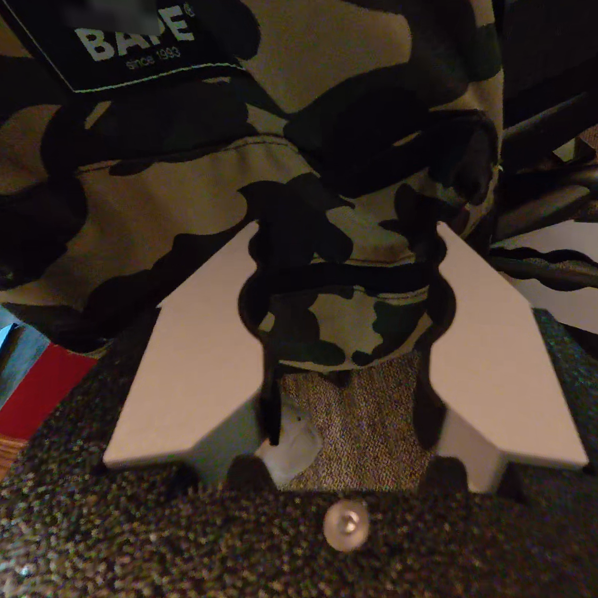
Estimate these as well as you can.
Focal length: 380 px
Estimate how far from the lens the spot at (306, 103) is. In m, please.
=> The camera is 0.111 m from the spot at (306, 103).
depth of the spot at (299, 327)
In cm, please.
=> 21.4 cm.
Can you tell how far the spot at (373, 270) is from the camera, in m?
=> Depth: 0.175 m.
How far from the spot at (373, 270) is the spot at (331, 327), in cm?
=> ~4.7 cm
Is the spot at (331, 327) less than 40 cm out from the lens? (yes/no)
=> Yes.
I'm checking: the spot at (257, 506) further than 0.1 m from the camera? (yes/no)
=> No.
